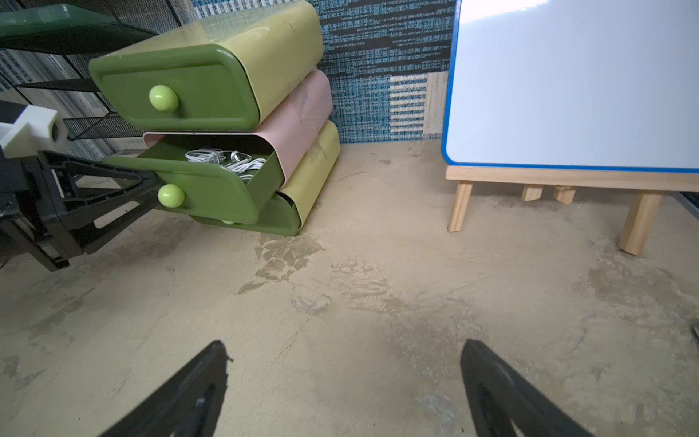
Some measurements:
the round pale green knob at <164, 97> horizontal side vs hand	left
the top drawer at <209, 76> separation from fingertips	257 millimetres
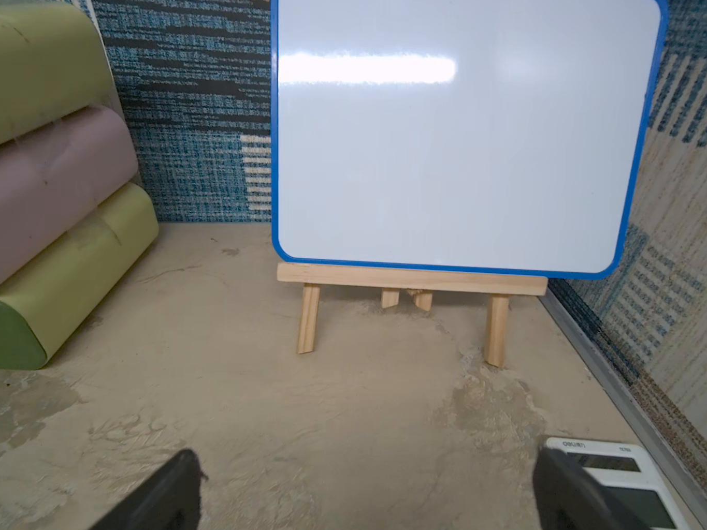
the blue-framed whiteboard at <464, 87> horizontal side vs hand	right
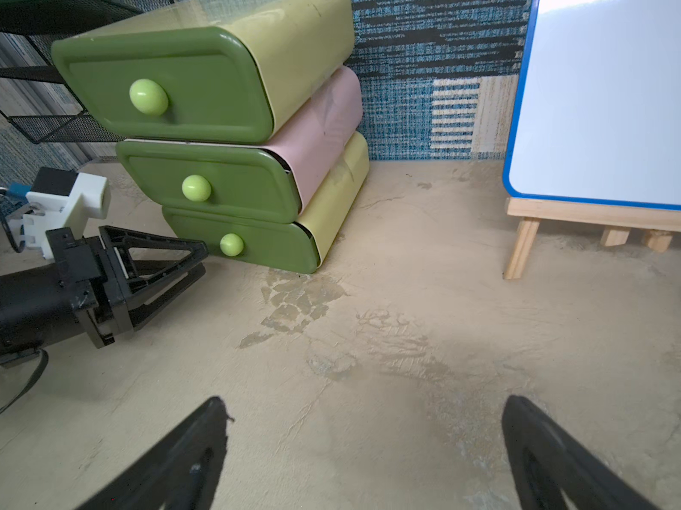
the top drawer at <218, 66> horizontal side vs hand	left
